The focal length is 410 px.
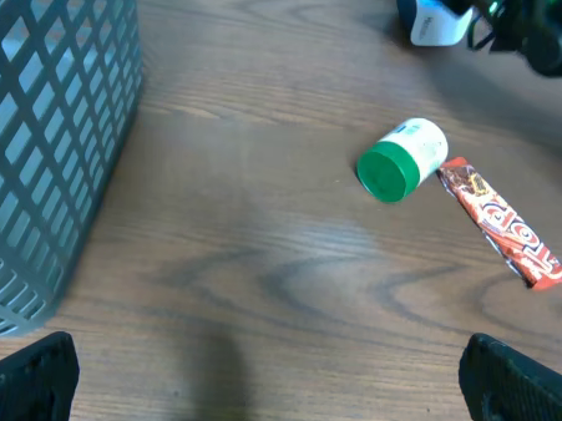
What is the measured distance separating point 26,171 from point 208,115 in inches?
11.11

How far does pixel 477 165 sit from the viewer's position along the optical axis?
52.3 cm

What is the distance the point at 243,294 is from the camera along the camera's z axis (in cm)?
39.9

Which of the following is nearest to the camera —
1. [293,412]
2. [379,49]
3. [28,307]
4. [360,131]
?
[28,307]

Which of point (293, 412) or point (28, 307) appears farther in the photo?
point (293, 412)

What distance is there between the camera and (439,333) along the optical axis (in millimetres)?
403

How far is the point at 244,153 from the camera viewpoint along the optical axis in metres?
0.49

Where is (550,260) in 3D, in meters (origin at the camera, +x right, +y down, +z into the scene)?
(0.285, 0.054, 0.436)

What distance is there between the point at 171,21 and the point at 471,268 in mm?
533

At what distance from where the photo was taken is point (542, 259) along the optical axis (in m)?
0.44

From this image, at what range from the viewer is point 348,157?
50.3cm

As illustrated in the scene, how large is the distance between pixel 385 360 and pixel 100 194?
1.076ft

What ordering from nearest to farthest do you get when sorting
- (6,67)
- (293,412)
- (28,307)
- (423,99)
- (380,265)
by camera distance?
1. (6,67)
2. (28,307)
3. (293,412)
4. (380,265)
5. (423,99)

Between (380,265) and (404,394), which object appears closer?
(404,394)

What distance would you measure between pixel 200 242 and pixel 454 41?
51.7 centimetres

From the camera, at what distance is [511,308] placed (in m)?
0.43

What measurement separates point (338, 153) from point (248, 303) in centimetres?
22.0

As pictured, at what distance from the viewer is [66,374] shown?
9.5 cm

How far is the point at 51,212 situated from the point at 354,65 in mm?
461

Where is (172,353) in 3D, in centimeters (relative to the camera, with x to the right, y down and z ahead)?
(-9.9, 13.0, 36.2)

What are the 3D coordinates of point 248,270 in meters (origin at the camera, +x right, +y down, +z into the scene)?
(-0.034, 0.062, 0.412)

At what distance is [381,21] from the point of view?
662 millimetres

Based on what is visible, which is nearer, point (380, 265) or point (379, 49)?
point (380, 265)
